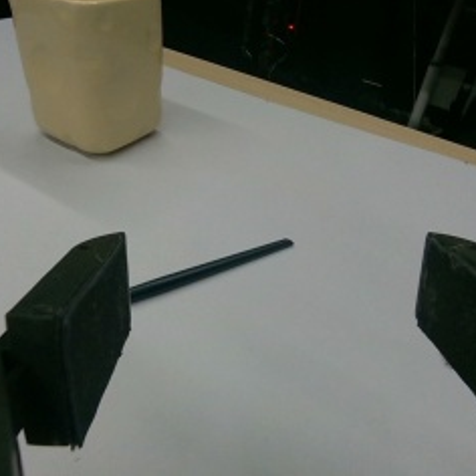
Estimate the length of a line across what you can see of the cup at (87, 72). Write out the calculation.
Physical size ≈ 9.6 cm
Edges: (25, 72), (160, 72)
Size in the image = 160 - 25 = 135 px
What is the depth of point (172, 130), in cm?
38.5
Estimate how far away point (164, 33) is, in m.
1.583
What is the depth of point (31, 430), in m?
0.070
